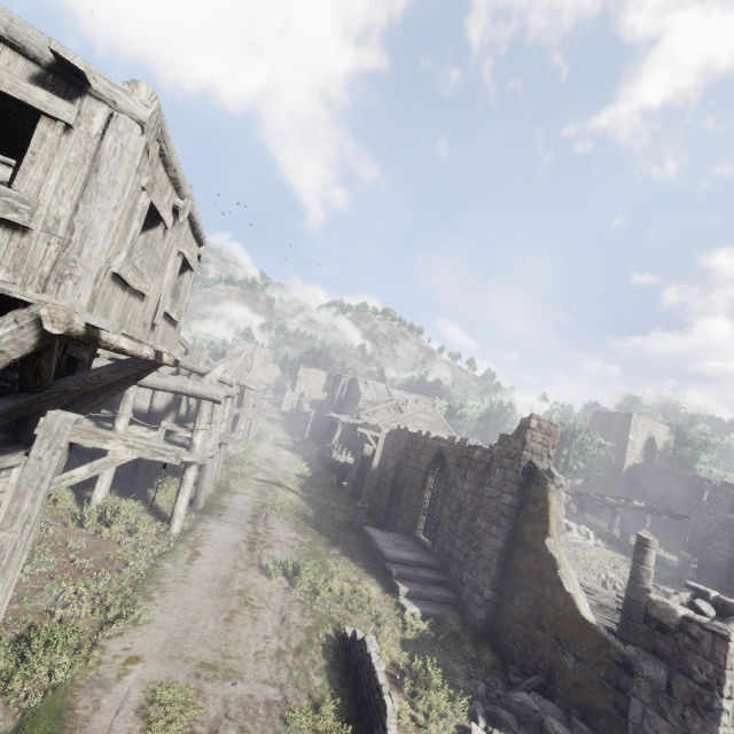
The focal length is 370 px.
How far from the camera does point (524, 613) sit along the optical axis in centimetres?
1011

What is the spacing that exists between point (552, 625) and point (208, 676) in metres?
8.06

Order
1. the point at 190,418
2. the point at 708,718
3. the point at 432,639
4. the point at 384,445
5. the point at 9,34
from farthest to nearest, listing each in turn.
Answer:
the point at 384,445, the point at 190,418, the point at 432,639, the point at 708,718, the point at 9,34

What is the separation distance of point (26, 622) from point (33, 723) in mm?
2352

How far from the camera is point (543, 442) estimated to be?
471 inches

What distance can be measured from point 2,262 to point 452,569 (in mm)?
14633

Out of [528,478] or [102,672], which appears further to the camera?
[528,478]

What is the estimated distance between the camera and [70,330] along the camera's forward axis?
4.05 metres

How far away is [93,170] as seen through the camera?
4.26m

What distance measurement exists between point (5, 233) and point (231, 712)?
7.85 meters

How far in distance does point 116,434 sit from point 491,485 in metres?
11.3

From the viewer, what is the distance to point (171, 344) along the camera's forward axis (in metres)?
8.49

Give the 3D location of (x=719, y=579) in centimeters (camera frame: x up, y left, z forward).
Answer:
(-1232, -2042, 2125)

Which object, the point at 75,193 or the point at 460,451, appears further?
the point at 460,451

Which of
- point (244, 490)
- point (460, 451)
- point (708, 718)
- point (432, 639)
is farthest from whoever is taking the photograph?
point (244, 490)

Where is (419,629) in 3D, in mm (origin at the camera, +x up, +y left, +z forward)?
(-7526, -1499, 10539)

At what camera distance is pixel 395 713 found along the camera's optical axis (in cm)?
636

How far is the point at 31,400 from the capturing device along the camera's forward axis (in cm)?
570

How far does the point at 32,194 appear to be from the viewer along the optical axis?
4.10 meters

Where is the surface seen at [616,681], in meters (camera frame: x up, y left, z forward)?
(-6.56, -5.20, 7.65)

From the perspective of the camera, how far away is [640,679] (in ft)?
23.0

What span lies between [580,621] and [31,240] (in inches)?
487

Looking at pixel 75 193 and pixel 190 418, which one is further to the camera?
pixel 190 418
